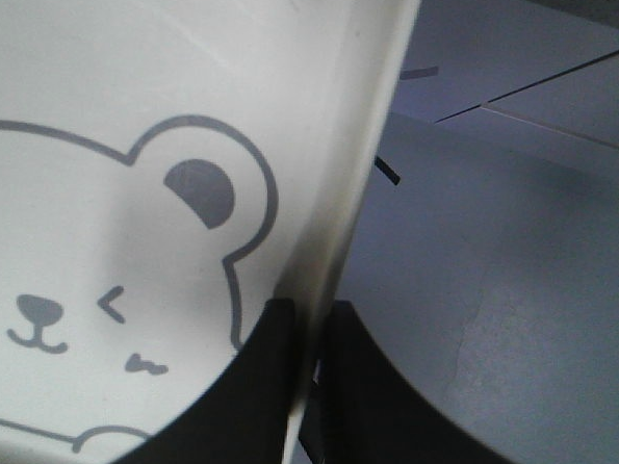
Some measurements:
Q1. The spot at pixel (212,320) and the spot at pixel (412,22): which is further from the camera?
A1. The spot at pixel (212,320).

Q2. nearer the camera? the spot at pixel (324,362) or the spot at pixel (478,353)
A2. The spot at pixel (324,362).

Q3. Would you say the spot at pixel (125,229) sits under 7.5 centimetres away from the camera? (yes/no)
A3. No.

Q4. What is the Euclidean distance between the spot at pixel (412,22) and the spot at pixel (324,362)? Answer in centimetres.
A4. Approx. 7.4 centimetres.

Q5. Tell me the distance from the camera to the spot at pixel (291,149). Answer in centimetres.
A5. Approx. 12.1 centimetres.

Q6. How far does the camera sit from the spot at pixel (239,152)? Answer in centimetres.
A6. Approx. 12.2 centimetres.

